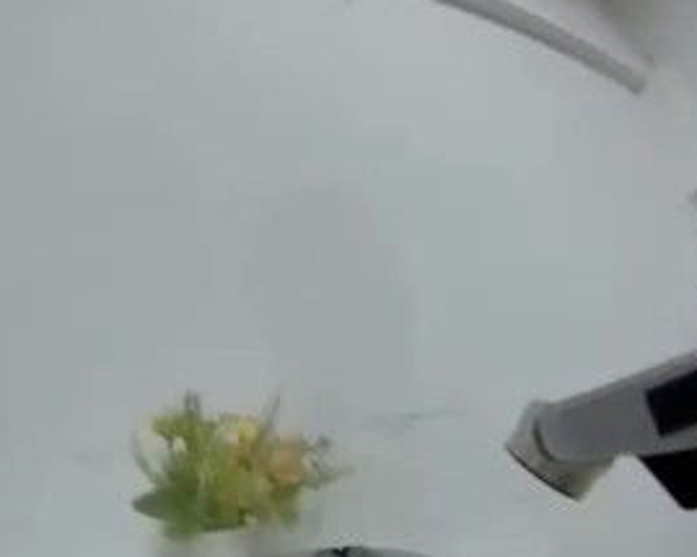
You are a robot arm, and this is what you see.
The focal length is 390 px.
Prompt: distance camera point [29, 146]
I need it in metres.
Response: About 0.485 metres.

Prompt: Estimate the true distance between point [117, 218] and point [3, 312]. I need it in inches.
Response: About 7.6 inches.

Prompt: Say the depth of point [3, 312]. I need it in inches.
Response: About 15.3 inches.

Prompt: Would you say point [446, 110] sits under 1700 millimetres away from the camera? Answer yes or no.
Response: Yes.

